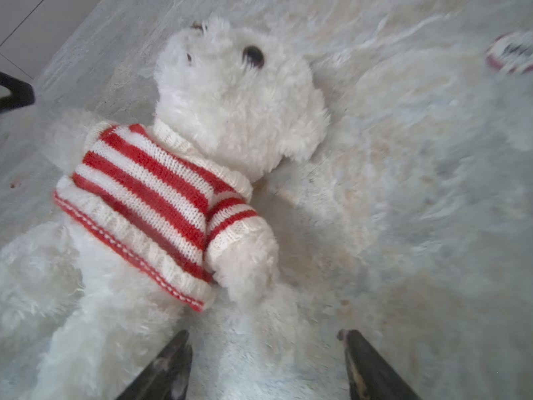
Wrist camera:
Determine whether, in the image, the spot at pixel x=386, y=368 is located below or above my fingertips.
Below.
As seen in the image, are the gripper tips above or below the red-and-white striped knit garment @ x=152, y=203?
Below.
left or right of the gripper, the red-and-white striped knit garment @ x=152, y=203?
Left.
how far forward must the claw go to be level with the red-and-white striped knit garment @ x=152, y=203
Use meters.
0.066 m.
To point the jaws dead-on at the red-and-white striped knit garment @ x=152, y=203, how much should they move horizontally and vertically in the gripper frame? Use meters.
Left 0.067 m and up 0.031 m.
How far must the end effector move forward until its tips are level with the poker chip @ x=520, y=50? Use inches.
6.3 in.
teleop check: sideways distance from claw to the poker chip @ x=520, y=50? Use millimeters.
Right 213 mm.
